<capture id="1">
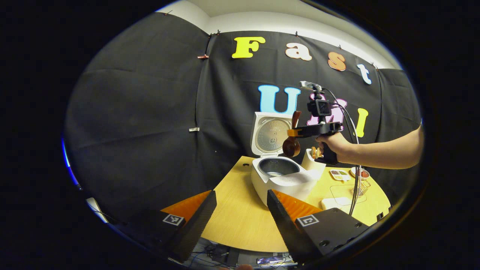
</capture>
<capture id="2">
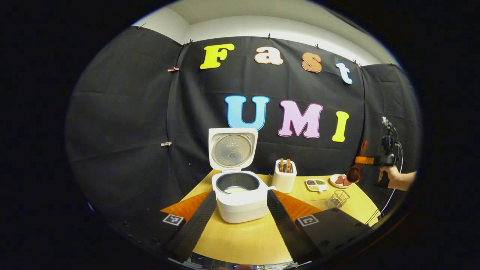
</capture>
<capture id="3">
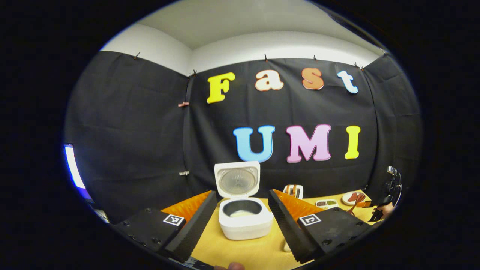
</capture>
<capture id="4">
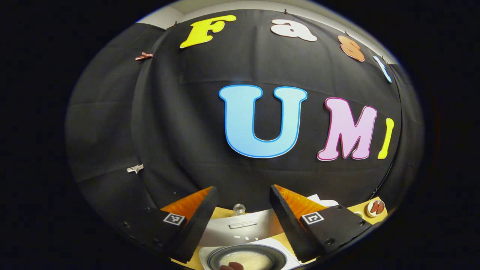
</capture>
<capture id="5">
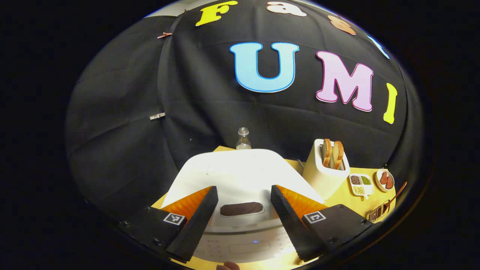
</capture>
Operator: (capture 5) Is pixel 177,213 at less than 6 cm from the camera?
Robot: No.
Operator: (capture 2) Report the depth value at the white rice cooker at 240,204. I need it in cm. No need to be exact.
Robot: 32 cm.
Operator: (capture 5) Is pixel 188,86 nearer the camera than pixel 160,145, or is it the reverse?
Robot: Pixel 188,86.
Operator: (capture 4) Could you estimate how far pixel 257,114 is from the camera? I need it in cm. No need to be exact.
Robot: 40 cm.
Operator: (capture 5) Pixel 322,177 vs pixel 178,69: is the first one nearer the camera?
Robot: Yes.
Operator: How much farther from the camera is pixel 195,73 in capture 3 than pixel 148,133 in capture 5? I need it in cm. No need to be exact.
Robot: 49 cm.
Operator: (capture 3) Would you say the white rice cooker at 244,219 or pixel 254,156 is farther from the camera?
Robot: Pixel 254,156.
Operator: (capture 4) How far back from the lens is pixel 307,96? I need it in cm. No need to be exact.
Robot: 37 cm.
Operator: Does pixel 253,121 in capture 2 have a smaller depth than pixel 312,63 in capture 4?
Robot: No.
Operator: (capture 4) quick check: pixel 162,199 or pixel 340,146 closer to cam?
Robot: Pixel 340,146.
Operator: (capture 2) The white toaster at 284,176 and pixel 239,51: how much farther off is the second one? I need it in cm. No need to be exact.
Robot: 17 cm.
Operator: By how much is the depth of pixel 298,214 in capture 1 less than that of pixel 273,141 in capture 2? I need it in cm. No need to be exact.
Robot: 80 cm.
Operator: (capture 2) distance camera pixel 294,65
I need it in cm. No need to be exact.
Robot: 72 cm.
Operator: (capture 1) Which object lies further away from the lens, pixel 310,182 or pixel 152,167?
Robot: Pixel 152,167.
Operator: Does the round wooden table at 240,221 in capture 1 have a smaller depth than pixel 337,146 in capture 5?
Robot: No.
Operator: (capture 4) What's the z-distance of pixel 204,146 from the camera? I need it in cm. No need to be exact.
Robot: 45 cm.
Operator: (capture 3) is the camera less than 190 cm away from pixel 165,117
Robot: Yes.
